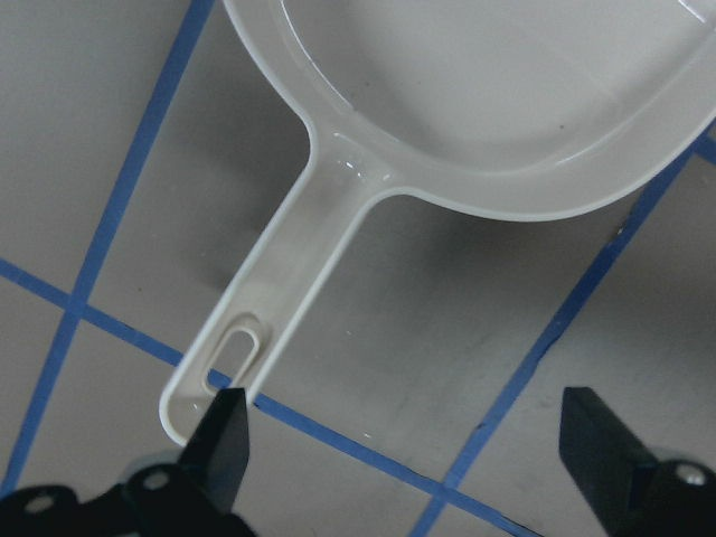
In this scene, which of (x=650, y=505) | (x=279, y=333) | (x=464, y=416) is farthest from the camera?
(x=464, y=416)

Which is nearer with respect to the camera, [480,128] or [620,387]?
[480,128]

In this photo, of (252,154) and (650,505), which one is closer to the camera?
(650,505)

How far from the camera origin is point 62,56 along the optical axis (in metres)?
0.252

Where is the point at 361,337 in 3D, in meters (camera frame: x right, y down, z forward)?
(-0.003, 0.039, 0.288)

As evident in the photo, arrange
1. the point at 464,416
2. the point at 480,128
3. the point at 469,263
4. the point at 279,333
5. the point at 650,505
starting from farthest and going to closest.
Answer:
the point at 464,416 → the point at 469,263 → the point at 480,128 → the point at 279,333 → the point at 650,505

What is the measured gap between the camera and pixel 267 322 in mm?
205

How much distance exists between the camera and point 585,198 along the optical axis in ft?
0.720

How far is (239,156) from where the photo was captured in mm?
263

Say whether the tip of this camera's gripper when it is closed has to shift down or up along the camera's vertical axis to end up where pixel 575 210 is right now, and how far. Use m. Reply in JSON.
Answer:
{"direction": "up", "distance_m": 0.062}

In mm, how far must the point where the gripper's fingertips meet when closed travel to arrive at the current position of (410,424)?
152

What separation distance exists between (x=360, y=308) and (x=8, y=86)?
20.8 centimetres

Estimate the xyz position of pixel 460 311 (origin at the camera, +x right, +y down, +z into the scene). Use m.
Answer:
(0.050, 0.024, 0.282)

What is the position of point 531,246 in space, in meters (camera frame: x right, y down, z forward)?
(0.085, -0.011, 0.271)

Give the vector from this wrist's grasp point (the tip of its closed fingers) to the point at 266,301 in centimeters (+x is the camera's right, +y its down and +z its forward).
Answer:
(-5.1, -2.5, 4.5)

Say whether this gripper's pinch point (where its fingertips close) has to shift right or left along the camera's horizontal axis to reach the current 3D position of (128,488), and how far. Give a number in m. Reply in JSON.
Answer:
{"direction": "left", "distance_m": 0.055}

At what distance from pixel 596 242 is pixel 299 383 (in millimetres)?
178

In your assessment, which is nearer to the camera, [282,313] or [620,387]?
[282,313]

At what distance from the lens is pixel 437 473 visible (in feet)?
1.017

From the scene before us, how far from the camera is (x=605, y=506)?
117 mm

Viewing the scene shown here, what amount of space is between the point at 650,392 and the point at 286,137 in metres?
0.241

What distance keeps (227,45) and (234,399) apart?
0.604ft

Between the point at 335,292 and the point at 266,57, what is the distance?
121 millimetres

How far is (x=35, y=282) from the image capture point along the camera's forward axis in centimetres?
28.5

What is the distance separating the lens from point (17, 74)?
0.837ft

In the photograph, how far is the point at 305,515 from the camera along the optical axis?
32.0 cm

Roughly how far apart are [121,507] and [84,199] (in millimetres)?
221
